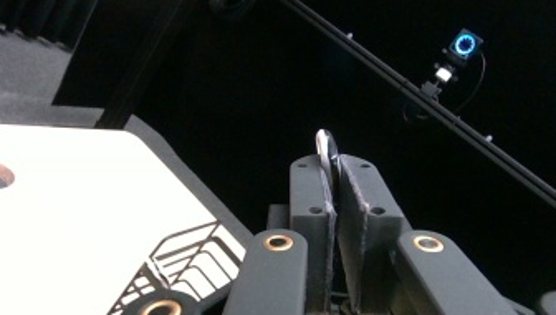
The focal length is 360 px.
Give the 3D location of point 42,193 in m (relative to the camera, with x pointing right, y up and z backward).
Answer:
(-0.254, -0.038, -0.397)

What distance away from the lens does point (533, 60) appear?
3.279 feet

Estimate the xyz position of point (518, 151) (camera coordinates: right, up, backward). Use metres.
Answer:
(0.719, 0.018, -1.028)

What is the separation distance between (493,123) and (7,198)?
1160 millimetres

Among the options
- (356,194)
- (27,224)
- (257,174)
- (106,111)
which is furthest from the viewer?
(106,111)

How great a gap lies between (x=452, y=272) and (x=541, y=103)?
3.955 ft

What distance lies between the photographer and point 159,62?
152.6 centimetres

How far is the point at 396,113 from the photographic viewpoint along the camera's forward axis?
3.848 feet

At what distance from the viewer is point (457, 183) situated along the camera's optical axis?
110.4 centimetres

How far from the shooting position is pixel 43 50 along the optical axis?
6.871 feet

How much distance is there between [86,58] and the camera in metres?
1.380

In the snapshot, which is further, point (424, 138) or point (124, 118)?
point (124, 118)

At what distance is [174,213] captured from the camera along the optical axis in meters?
0.507

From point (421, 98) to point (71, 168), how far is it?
0.982 metres

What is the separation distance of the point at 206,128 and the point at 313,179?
4.784 feet

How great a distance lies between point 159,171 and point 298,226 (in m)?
0.527

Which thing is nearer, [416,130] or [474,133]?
[474,133]

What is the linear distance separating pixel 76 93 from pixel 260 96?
0.728 meters

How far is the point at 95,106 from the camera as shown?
60.62 inches

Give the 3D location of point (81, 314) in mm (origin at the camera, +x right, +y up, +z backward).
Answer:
(-169, -135, -314)

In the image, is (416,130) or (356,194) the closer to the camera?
(356,194)

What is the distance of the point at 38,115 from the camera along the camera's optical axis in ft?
5.158

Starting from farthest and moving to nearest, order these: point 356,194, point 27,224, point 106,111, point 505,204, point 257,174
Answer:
1. point 106,111
2. point 257,174
3. point 505,204
4. point 27,224
5. point 356,194
